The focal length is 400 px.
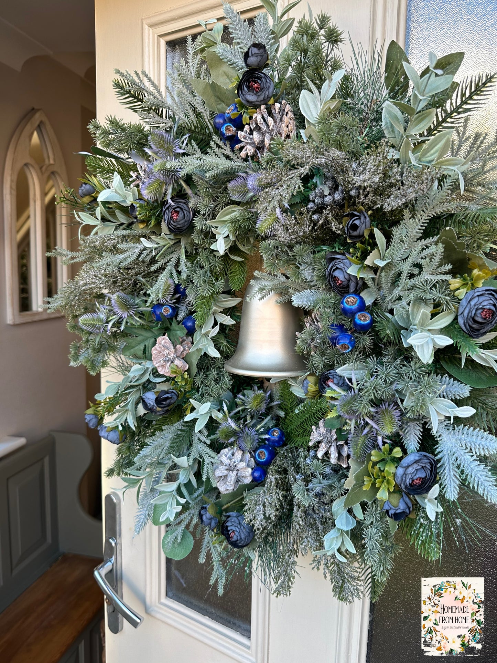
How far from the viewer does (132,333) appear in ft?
2.10

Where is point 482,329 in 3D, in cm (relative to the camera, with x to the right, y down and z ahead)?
(22, 0, 37)

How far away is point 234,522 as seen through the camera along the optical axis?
558 mm

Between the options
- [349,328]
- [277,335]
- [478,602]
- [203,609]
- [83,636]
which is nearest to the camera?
[349,328]

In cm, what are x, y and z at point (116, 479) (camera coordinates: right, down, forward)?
(-33, 37, 101)

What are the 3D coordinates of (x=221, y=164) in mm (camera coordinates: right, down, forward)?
(-33, -203, 490)

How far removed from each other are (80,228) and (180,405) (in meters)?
0.33

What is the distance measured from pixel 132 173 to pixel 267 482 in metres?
0.49

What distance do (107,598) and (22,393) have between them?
60.5 inches

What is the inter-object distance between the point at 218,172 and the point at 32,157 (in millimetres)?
2344

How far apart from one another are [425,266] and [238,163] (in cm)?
25

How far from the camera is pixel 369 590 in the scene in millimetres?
579

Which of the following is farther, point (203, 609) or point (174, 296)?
point (203, 609)

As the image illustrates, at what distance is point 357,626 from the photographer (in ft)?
2.45

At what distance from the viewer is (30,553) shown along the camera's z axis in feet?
6.89

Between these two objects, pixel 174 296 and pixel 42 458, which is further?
pixel 42 458

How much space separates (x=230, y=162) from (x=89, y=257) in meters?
0.29

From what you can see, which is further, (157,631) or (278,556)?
(157,631)

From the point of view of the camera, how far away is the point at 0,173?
80.4 inches

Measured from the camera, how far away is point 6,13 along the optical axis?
1.56 metres

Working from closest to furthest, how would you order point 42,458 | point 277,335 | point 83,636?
point 277,335, point 83,636, point 42,458

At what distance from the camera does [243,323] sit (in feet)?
1.92

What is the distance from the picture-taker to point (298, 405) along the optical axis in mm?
600
